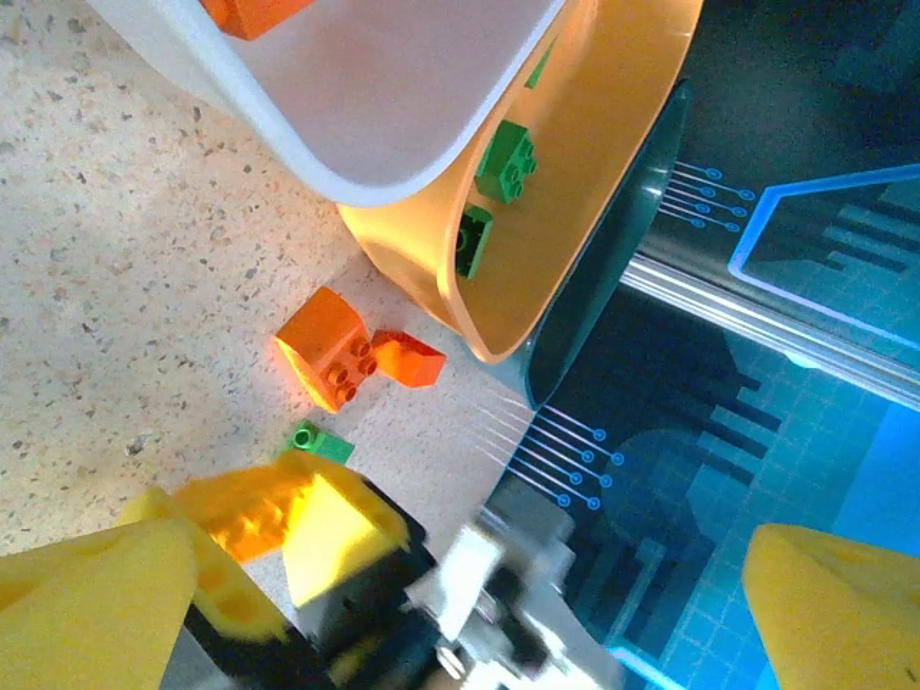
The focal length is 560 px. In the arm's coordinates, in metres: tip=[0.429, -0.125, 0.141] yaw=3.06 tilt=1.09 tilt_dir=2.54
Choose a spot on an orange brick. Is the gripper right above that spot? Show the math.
Orange brick: pixel (324, 338)
Going straight down, the gripper lands at: (18, 267)
Gap right in the image ≈ 0.068 m
Gap up in the image ≈ -0.093 m
Image right, in the arm's axes = (cos(yaw), sin(yaw)) = (cos(3.06), sin(3.06)) = (-0.997, 0.082)
Image up, in the arm's axes = (-sin(yaw), cos(yaw)) = (-0.082, -0.997)
Move = gap right · image right + gap up · image up = 0.068 · (-0.997, 0.082) + (-0.093) · (-0.082, -0.997) = (-0.060, 0.098) m
Goal = tip + move = (0.429, -0.125) + (-0.060, 0.098) = (0.369, -0.027) m
Distance to move = √((-0.060)² + 0.098²) = 0.115 m
Lined up (within 0.02 m)? 0.115 ≥ 0.02, so no
